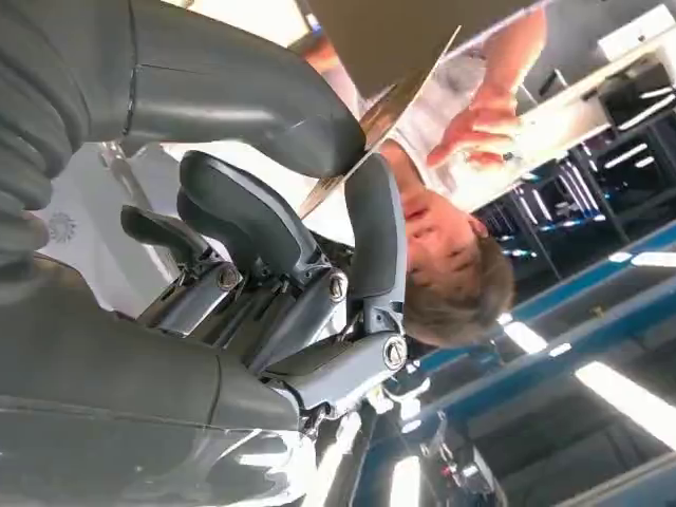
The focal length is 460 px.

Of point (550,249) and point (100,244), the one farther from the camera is point (550,249).
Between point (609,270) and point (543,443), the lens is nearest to point (543,443).
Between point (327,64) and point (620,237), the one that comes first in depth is point (327,64).
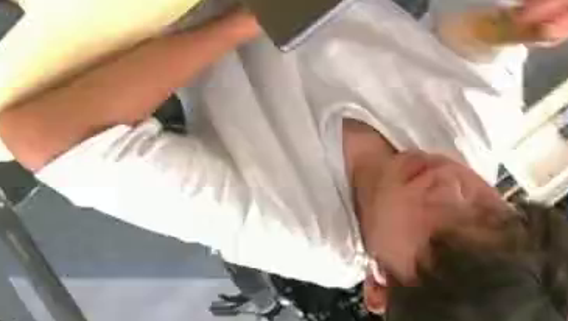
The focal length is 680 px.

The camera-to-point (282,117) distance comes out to 0.72 m.
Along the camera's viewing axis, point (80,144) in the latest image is 0.64 m out.
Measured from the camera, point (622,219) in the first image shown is 5.51 m away.
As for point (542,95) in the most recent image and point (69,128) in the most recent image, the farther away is point (542,95) in the most recent image.
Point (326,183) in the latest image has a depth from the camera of 0.71 m.
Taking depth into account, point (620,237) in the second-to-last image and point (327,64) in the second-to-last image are 6.00 m apart.
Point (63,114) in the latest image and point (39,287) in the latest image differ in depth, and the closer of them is point (63,114) in the latest image.
